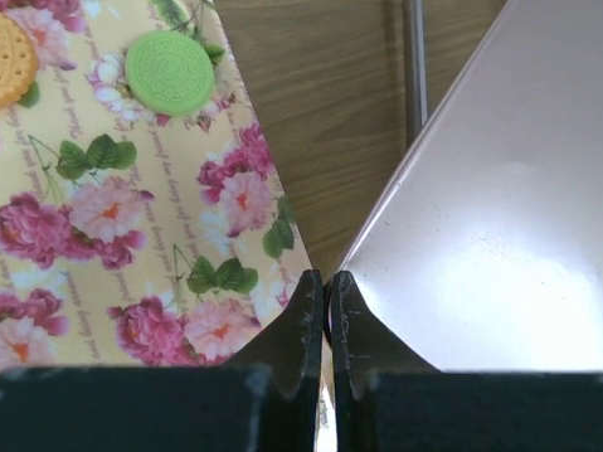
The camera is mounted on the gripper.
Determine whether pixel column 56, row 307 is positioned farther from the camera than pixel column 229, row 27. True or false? False.
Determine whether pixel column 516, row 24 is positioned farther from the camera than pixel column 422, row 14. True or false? False.
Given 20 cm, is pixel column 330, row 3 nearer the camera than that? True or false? False.
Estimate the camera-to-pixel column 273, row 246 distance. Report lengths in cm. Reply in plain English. The z-distance from the camera to pixel column 273, row 246 is 27.3 cm.
